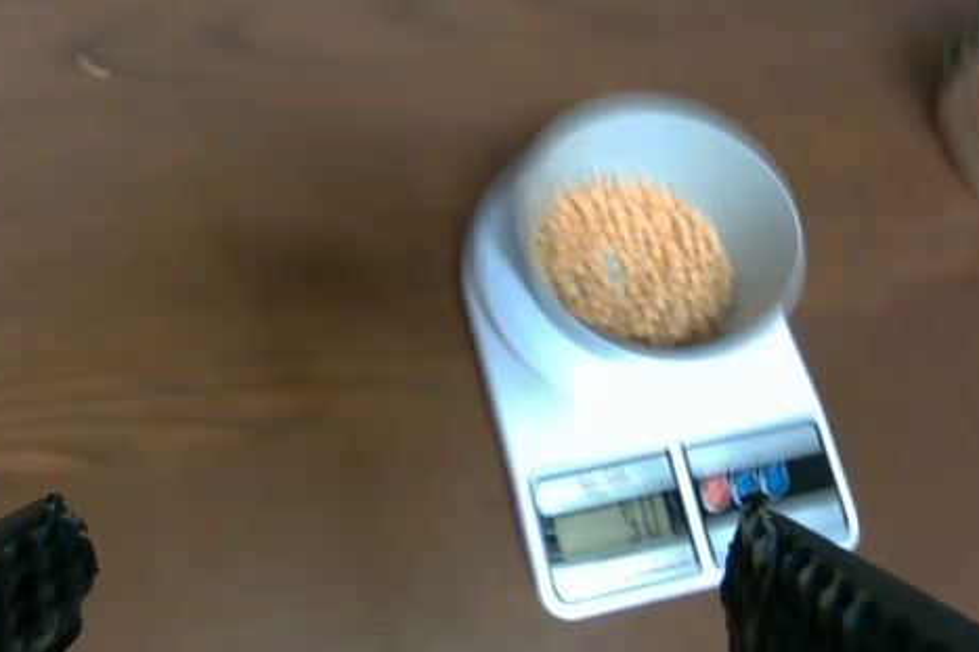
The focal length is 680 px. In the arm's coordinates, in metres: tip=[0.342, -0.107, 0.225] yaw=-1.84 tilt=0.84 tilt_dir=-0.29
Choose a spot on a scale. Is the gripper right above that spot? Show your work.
Scale: pixel (650, 435)
Spot straight below the gripper: (395, 574)
Gap right in the picture ~ 0.116 m
Gap up in the picture ~ 0.062 m
Picture right, in the arm's axes = (cos(yaw), sin(yaw)) = (cos(-1.84), sin(-1.84)) = (-0.266, -0.964)
Picture up, in the arm's axes = (-sin(yaw), cos(yaw)) = (0.964, -0.266)
Move = gap right * picture right + gap up * picture up = 0.116 * (-0.266, -0.964) + 0.062 * (0.964, -0.266) = (0.029, -0.128) m
Goal = tip + move = (0.342, -0.107) + (0.029, -0.128) = (0.371, -0.235) m
Length of the move = sqrt(0.029**2 + (-0.128)**2) = 0.131 m
Lined up (within 0.02 m)? 0.131 >= 0.02, so no
